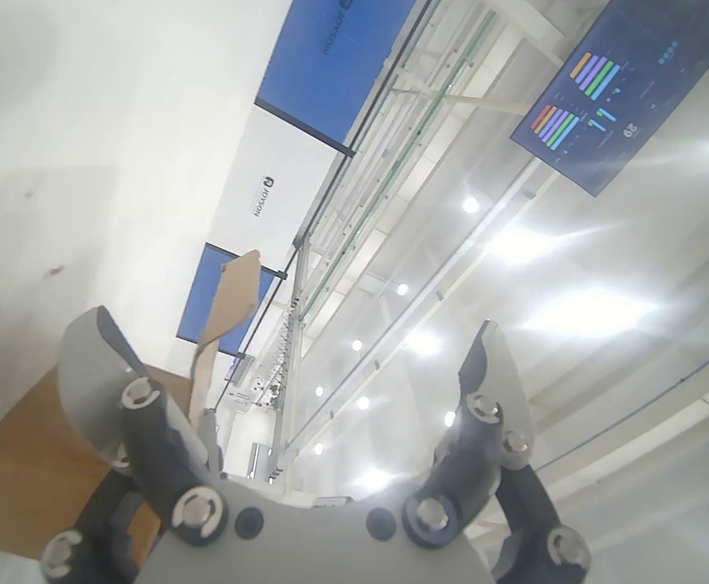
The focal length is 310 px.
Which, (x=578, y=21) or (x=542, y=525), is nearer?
(x=542, y=525)

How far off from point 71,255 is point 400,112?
5820 millimetres

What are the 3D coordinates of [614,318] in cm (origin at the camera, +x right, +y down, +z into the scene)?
(288.2, 29.3, 362.3)

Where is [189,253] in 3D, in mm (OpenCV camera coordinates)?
(-228, -54, 411)

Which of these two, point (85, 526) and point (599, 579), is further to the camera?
point (599, 579)

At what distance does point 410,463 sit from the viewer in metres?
4.812

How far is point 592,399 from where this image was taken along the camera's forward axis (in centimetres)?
391.6

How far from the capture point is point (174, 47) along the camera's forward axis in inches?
5.49

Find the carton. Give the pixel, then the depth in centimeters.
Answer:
(39, 460), 10.3 centimeters

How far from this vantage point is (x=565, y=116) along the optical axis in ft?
9.939

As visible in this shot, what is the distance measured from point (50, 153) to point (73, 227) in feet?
0.131

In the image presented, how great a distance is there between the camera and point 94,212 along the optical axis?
0.128 metres

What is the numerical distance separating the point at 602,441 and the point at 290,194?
4403 mm

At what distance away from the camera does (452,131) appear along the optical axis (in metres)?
5.219

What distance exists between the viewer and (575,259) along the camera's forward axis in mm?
3908

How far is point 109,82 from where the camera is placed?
4.04 inches

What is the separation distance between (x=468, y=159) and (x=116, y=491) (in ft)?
18.283

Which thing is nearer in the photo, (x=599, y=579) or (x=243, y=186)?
(x=243, y=186)
